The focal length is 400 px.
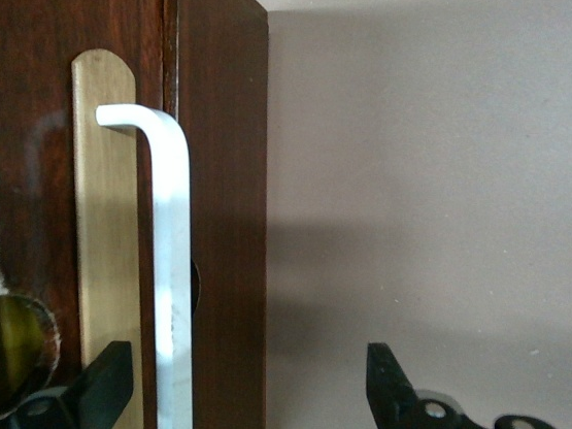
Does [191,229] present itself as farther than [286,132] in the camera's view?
No

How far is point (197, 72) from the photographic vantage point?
199mm

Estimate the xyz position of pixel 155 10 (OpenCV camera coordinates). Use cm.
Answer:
(-5.8, -9.1, 17.4)

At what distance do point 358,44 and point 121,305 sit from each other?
8.35 inches

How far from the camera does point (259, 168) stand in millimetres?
278

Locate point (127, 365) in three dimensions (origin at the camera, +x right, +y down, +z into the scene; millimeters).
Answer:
(-58, 55, 144)

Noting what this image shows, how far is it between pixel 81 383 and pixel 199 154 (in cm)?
12.0

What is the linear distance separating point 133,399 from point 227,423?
0.101m

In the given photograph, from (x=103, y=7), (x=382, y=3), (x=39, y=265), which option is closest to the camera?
(x=39, y=265)

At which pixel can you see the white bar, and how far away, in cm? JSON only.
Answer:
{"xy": [173, 302], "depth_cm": 13.9}

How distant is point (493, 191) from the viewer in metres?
0.238

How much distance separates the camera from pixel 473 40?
0.235m

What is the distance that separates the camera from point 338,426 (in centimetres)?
28.8

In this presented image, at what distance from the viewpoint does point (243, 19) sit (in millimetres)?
245

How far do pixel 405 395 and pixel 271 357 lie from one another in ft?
0.658

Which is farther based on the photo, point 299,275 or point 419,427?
point 299,275

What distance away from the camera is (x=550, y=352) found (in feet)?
0.767

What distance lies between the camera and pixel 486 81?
0.770ft

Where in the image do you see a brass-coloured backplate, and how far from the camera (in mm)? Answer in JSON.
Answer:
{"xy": [104, 220], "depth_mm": 148}
